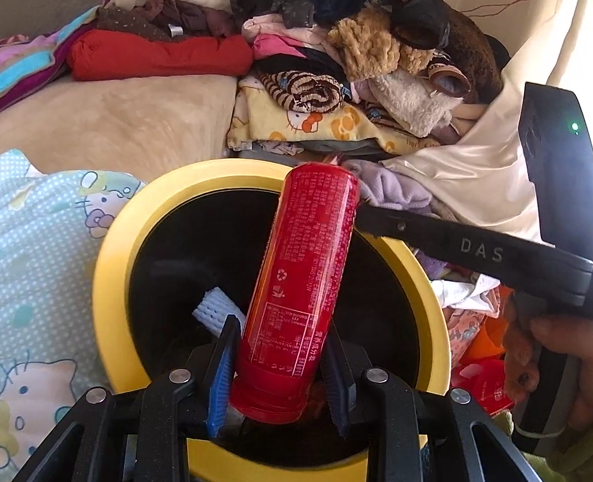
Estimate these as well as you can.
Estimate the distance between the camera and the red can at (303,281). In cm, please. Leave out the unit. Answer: 9.0
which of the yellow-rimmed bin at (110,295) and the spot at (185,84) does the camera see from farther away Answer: spot at (185,84)
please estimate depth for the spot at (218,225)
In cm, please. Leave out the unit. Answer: 25.8
